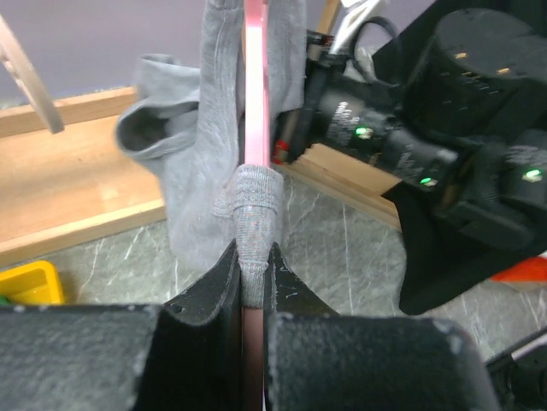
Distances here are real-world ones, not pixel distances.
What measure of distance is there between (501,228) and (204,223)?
0.193 metres

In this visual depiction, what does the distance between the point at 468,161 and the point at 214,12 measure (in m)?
0.186

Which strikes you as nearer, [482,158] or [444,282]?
[482,158]

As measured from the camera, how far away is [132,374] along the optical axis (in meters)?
0.030

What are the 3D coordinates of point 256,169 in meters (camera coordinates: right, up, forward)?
(-0.005, 0.013, 0.119)

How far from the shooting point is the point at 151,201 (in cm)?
51.5

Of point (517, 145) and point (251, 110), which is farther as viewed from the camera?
point (517, 145)

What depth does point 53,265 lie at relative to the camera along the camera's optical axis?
444mm

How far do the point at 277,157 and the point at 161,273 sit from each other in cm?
34.3

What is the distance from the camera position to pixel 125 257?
20.58 inches

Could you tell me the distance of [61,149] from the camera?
0.567 m

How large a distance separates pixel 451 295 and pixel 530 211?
34.1cm

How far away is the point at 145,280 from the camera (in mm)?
516

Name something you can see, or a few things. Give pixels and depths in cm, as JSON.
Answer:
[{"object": "grey strap", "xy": [255, 206], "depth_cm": 11.6}]

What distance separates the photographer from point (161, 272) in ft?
1.721

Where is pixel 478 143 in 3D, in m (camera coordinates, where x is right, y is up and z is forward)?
(0.131, 0.041, 0.211)

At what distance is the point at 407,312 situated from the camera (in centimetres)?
56.2

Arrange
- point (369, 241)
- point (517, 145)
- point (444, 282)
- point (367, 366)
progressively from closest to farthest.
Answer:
1. point (367, 366)
2. point (517, 145)
3. point (444, 282)
4. point (369, 241)
